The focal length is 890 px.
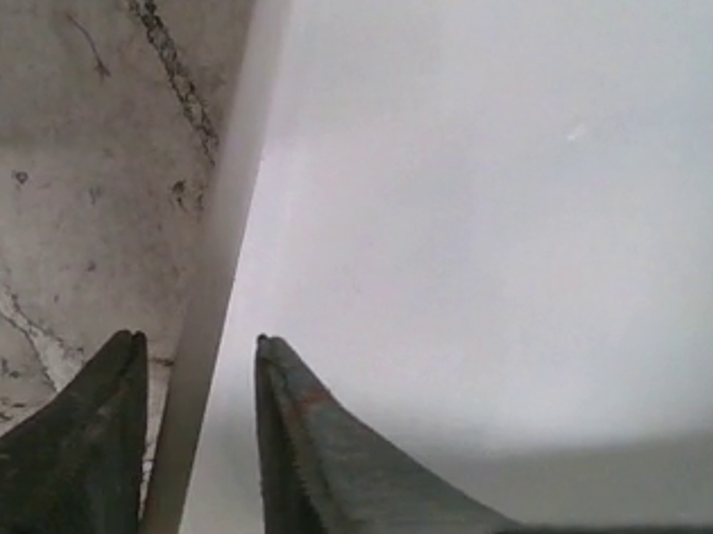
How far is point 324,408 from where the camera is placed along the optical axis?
109mm

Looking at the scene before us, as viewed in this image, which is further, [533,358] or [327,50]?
[533,358]

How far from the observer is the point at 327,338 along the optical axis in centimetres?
19.4

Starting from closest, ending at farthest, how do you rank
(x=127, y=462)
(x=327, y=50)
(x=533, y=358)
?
(x=127, y=462) < (x=327, y=50) < (x=533, y=358)

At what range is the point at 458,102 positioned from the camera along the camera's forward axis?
0.623 ft

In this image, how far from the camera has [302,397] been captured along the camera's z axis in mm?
113

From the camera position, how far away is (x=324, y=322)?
193 millimetres

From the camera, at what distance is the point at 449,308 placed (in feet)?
0.659

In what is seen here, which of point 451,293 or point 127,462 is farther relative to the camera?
point 451,293

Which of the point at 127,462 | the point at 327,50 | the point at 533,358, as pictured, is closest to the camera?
the point at 127,462

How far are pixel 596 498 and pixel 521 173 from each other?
8.2 cm

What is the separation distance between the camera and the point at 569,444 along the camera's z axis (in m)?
0.218

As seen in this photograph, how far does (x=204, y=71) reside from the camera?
0.180 m

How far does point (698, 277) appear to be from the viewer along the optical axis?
21.6 cm

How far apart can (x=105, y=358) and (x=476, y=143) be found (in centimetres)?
10.0

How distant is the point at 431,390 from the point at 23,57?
0.114 meters

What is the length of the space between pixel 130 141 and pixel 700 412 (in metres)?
0.148

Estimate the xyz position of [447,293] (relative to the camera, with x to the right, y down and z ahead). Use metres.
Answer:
(0.019, 0.006, 0.200)

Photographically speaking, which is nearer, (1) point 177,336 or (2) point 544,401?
(1) point 177,336

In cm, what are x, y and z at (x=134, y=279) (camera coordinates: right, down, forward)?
(-4.8, 0.3, 18.6)

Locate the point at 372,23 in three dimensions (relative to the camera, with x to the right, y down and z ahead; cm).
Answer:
(0.3, -4.9, 18.1)

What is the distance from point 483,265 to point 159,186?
0.238 feet
